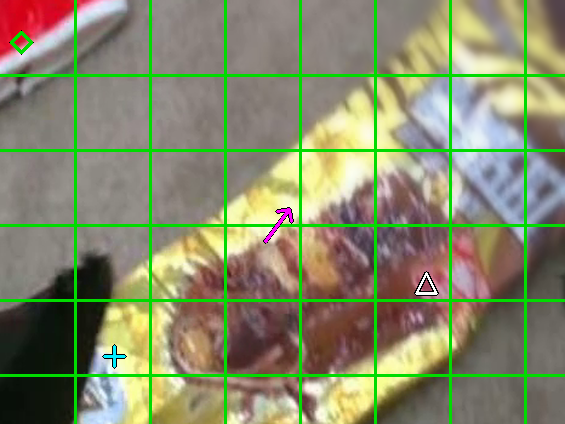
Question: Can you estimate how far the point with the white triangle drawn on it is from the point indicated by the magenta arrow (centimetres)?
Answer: 4.5 centimetres

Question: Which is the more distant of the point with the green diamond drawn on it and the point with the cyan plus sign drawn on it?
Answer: the point with the green diamond drawn on it

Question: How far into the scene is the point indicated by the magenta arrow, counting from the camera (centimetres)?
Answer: 17.9 centimetres

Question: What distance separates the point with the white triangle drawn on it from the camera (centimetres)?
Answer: 15.6 centimetres

